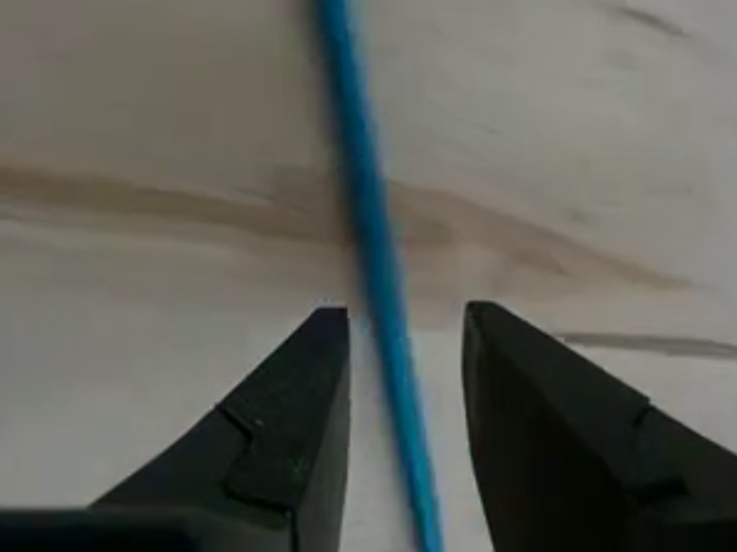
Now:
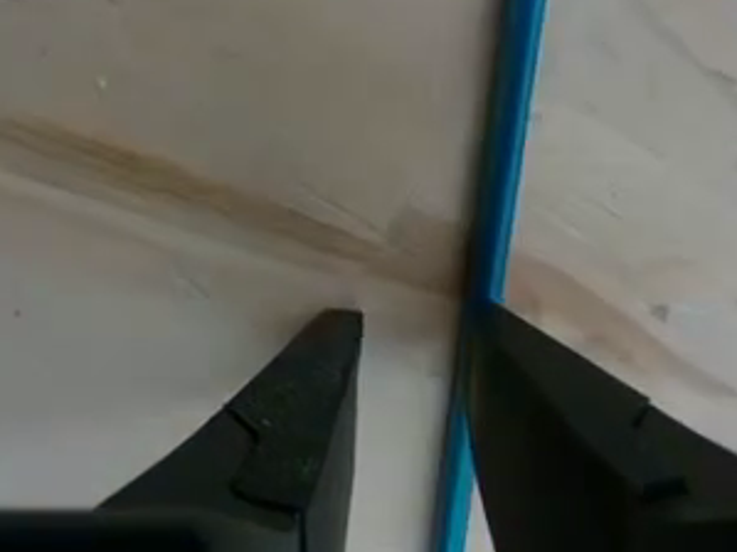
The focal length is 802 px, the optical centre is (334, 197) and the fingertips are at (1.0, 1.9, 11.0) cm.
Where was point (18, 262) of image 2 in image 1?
out of view
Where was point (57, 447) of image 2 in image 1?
[18, 438]
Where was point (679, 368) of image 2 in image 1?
[617, 270]
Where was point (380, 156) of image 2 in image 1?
[237, 125]
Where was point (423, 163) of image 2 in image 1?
[280, 124]
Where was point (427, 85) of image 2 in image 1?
[261, 47]
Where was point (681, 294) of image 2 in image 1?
[591, 195]
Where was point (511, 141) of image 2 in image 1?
[359, 84]
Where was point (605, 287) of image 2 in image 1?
[510, 203]
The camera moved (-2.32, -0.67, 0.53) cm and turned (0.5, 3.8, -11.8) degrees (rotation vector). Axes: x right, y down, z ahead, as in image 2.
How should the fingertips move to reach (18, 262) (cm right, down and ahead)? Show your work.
Match in image 1: out of view, so can't triangulate
Estimated depth ≈ 9.1 cm
Right of the camera = (x − centre x) × depth ÷ focal length = (18 − 334) × 9.1 ÷ 802 = -3.6 cm
Down from the camera = (y − centre y) × depth ÷ focal length = (262 − 197) × 9.1 ÷ 802 = 0.7 cm
Offset = (right, down, depth) − fingertips = (-3.6, 0.7, 9.1) − (1.0, 1.9, 11.0) = (-4.6, -1.2, -1.9) cm
Between the fingers? maybe
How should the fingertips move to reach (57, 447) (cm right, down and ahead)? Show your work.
Match in image 1: (18, 438)
Lens distortion: small
Without the rotation = (18, 438) rotated by (-0.5, -3.8, 11.8) degrees = (-91, 376)
Disparity in x = -91 − 57 = -148 px
Pixels from centre = -91 − 334 = -425 px
Depth = (focal length × move right − pixels from centre × move ahead) ÷ disparity = (802 × (-2.32) − (-425) × 0.53) ÷ (-148) = (-1860.64 − (-225.25)) ÷ (-148) = -1635.39 ÷ (-148) = 11.0 cm
Right of the camera = (x − centre x) × depth ÷ focal length = (57 − 334) × 11.0 ÷ 802 = -3.8 cm
Down from the camera = (y − centre y) × depth ÷ focal length = (447 − 197) × 11.0 ÷ 802 = 3.4 cm
Offset = (right, down, depth) − fingertips = (-3.8, 3.4, 11.0) − (1.0, 1.9, 11.0) = (-4.8, 1.5, 0.0) cm
Between the fingers? maybe
